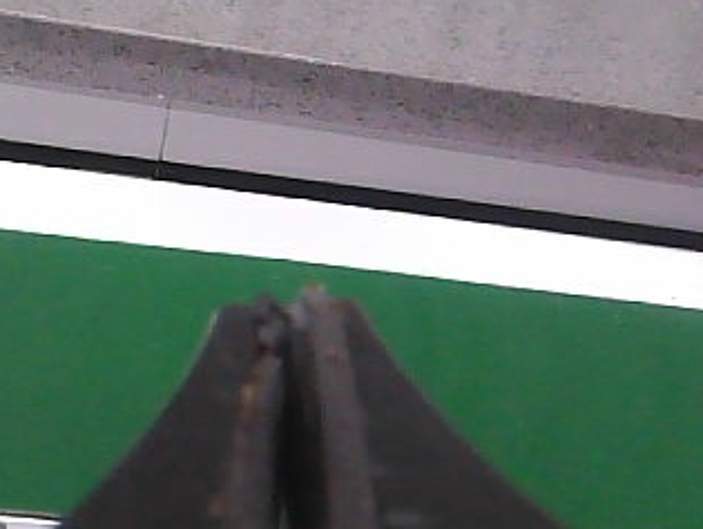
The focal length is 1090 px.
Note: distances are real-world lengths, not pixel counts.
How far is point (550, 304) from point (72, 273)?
0.213m

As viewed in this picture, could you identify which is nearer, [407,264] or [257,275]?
[257,275]

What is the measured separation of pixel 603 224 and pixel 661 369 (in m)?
0.233

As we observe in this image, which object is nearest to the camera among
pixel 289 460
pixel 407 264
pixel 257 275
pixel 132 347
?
pixel 289 460

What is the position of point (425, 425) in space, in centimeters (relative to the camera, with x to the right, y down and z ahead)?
(0.6, 1.2, 8.8)

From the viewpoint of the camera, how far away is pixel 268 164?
663 mm

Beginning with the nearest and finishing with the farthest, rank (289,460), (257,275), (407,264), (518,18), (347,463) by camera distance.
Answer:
(347,463) < (289,460) < (257,275) < (407,264) < (518,18)

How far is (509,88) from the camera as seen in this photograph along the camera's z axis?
0.635m

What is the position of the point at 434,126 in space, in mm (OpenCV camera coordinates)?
(49, -81, 644)

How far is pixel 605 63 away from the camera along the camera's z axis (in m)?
0.695

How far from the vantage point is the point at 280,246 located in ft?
2.044

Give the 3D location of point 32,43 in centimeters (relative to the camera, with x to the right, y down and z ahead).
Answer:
(-17.7, -12.2, 59.0)

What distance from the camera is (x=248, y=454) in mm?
85

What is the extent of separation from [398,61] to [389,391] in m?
0.555

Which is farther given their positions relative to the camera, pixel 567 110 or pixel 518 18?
pixel 518 18

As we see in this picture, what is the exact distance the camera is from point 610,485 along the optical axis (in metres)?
0.424

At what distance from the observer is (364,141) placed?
2.152 ft

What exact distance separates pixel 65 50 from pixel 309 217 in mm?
173

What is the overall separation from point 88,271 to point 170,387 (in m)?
0.076

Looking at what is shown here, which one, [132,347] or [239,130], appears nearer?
[132,347]

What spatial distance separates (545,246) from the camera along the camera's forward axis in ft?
2.245

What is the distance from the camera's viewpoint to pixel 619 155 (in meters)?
0.664
